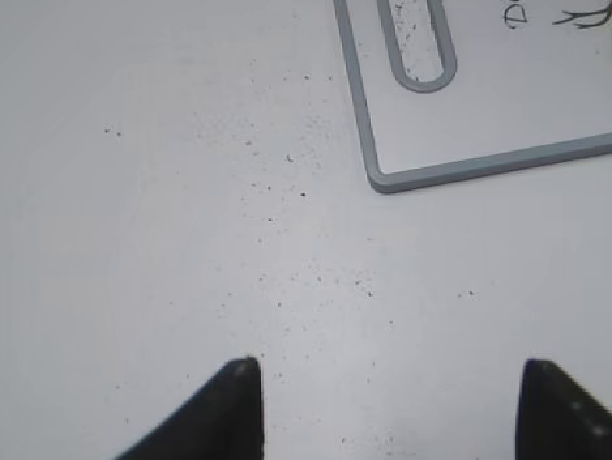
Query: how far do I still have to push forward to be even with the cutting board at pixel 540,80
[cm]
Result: approximately 30.5 centimeters
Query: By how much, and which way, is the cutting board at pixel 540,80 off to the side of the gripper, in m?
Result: 0.096 meters right
